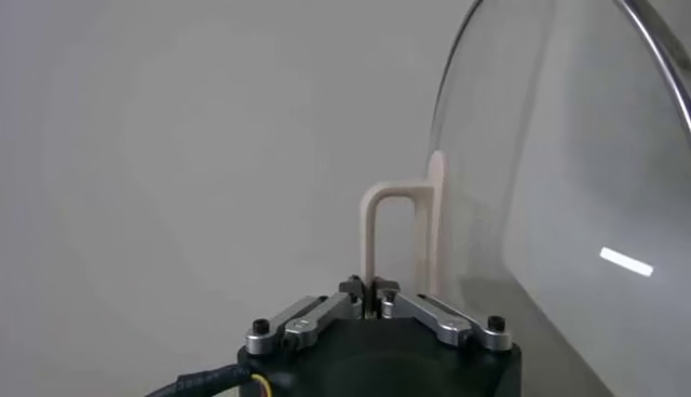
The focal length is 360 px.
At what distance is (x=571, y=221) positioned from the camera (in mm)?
429

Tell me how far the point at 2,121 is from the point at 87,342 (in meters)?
0.43

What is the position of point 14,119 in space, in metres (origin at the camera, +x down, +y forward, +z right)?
(-0.136, 0.577, -0.549)

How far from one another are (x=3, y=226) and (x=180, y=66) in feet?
1.46

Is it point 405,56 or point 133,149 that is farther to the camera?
point 133,149

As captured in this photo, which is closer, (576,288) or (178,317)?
(576,288)

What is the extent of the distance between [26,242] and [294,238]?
490 millimetres

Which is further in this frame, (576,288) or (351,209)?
(351,209)

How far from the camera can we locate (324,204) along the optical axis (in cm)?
60.8

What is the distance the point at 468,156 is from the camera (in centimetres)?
59.1

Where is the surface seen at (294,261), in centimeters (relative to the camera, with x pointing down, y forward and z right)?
(10.7, 63.9, -9.9)

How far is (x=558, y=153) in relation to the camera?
46.3 cm

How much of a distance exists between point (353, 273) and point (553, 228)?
33.1cm

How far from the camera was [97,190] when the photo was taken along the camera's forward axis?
60.7cm

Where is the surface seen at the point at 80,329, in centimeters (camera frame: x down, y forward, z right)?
(25.0, 68.7, -52.6)

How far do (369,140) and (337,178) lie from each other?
8.2 centimetres

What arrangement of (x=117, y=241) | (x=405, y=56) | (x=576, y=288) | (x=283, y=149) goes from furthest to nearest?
(x=117, y=241) → (x=283, y=149) → (x=405, y=56) → (x=576, y=288)

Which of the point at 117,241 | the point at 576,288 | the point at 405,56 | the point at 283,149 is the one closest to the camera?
the point at 576,288

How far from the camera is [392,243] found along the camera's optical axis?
0.63m

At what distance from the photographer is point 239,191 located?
1.975 ft

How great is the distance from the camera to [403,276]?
0.65 metres

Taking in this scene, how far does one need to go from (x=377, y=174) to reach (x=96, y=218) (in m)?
0.50

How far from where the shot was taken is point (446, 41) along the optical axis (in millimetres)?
530
